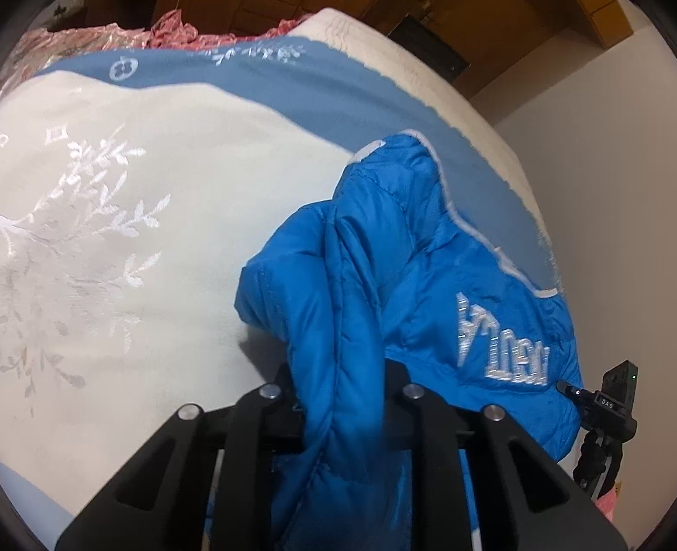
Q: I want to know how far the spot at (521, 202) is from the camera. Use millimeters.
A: 595 millimetres.
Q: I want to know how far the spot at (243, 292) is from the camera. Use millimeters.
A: 108 millimetres.
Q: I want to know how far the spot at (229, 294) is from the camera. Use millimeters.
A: 145 millimetres.
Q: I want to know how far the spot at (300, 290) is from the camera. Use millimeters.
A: 92 millimetres.
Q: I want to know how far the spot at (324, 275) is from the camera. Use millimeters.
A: 102 millimetres.
